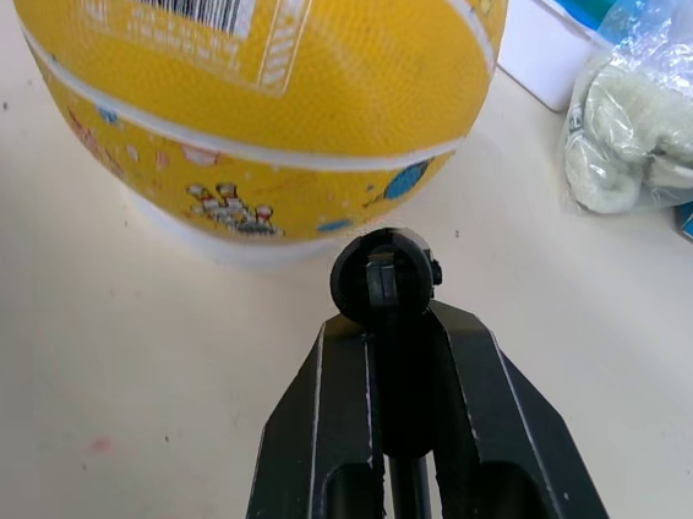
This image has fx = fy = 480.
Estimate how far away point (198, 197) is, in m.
0.142
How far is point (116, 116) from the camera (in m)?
0.120
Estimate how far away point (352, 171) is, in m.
0.133
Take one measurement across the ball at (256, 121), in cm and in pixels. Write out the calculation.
Real span ≈ 12.2 cm
Edge pixels: (67, 121), (473, 121)
Apparent span = 473 − 67 = 406 px
